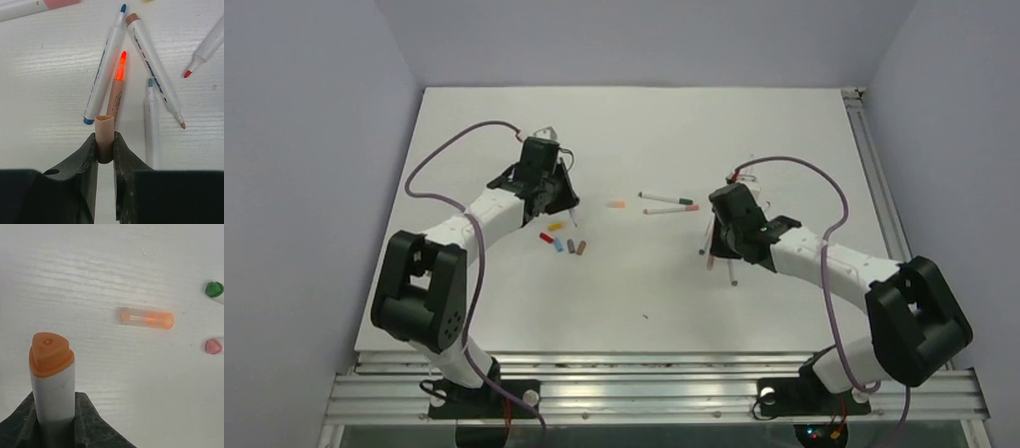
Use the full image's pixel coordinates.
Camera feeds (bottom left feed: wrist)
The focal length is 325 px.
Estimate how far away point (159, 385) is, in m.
0.256
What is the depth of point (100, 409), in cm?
24.1
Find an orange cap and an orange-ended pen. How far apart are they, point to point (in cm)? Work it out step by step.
Orange cap: pixel (146, 316), depth ≈ 23.0 cm
Orange-ended pen: pixel (52, 375), depth ≈ 9.9 cm
Offset across the image ≈ 6.9 cm
Depth offset = 23.0 − 9.9 = 13.1 cm
Straight-line distance = √(offset across the image² + depth offset²) = √(6.9² + 13.1²) = 14.8 cm
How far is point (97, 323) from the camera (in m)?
0.225
